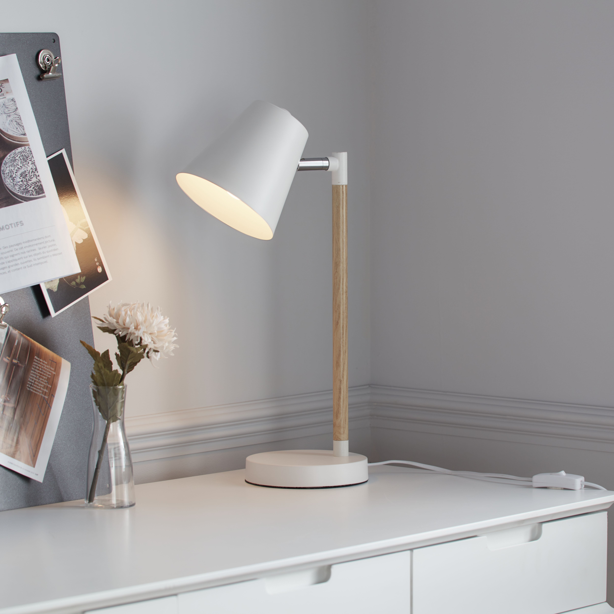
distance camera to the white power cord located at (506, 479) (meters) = 1.335
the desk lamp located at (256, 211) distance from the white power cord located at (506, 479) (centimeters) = 47.1
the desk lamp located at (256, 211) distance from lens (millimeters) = 1175
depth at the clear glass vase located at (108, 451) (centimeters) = 118.8
